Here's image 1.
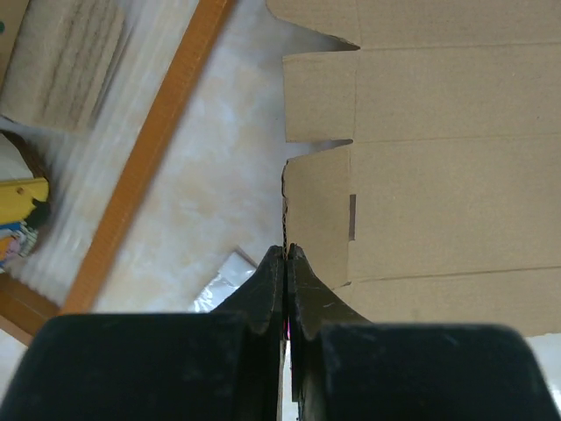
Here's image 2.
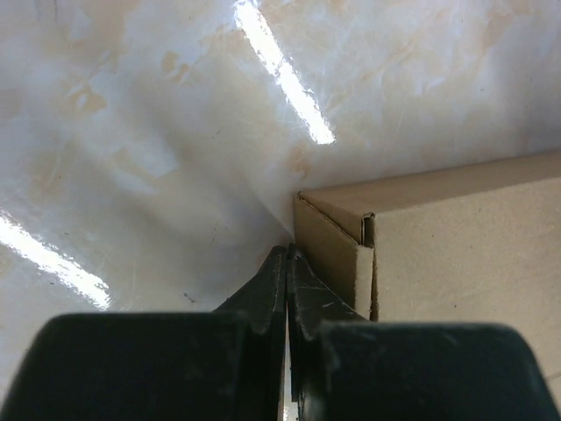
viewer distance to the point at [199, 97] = 11.7 centimeters
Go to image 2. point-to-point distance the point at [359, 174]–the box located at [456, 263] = 5.8 centimeters
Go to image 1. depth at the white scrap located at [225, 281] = 27.4 centimeters
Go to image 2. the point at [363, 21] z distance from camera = 13.0 centimeters
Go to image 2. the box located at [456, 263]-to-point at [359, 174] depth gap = 4.0 centimeters
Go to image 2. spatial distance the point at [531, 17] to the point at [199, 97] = 16.1 centimeters
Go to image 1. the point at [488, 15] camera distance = 18.7 centimeters
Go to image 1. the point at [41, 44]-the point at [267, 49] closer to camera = the point at [41, 44]
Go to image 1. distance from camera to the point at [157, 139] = 24.6 centimeters
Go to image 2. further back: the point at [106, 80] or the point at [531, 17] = the point at [531, 17]
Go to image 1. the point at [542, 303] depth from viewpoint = 22.8 centimeters
